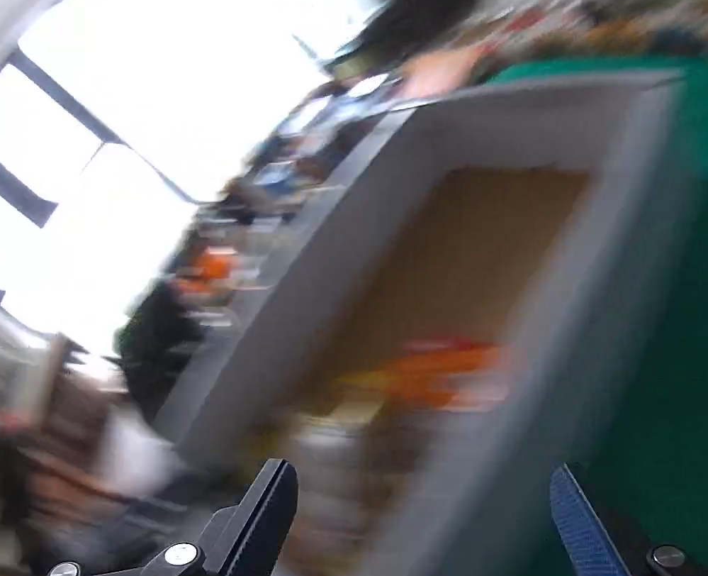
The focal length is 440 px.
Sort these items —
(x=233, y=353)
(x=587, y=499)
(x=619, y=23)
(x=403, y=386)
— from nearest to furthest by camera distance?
(x=587, y=499) → (x=403, y=386) → (x=233, y=353) → (x=619, y=23)

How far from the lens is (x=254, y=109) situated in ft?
9.95

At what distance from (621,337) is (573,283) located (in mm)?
83

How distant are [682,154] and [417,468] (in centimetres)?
30.9

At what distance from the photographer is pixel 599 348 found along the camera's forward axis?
227mm

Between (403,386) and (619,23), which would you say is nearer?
(403,386)

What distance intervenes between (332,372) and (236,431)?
11.9 centimetres

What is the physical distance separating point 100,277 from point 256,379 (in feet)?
9.19

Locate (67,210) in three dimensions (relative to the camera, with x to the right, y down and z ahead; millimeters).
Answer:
(-1970, -596, 2505)

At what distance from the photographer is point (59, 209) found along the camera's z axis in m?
2.47

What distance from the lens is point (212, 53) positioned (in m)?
2.75

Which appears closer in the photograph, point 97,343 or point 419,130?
point 419,130

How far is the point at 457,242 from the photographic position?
42.6 cm

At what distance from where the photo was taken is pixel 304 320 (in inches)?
17.78

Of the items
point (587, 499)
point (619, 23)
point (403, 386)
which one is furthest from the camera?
point (619, 23)

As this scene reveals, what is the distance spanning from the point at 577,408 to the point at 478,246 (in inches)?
8.23

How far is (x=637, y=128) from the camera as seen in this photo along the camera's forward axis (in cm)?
22.4

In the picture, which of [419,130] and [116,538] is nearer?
[116,538]

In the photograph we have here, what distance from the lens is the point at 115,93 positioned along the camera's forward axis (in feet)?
8.20

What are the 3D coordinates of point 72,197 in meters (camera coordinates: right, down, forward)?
(-1.932, -0.678, 2.504)

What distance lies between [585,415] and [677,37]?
0.75 meters

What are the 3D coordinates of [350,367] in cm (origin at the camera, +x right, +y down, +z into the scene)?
(-0.4, 7.7, 42.2)

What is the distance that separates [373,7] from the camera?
1.56 m
